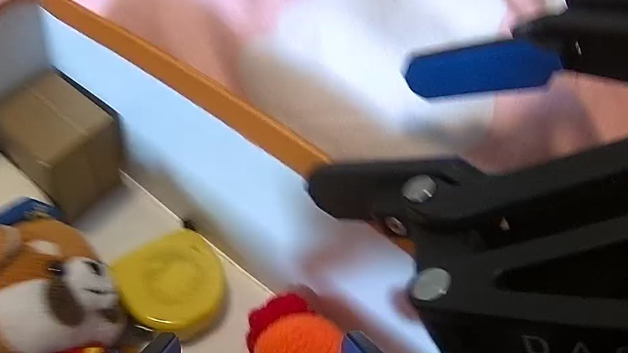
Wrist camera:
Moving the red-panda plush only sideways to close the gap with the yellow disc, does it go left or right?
right
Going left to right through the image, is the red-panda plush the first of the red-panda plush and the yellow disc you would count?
yes
